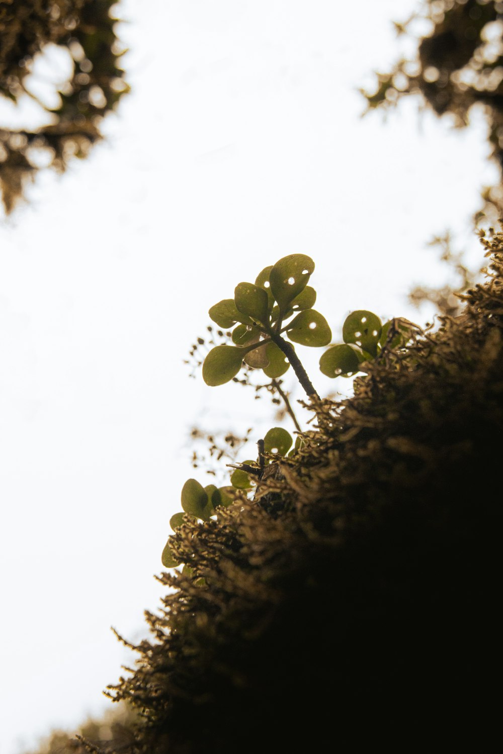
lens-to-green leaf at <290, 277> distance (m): 0.201
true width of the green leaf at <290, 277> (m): 0.015
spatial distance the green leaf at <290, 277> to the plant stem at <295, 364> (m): 0.034
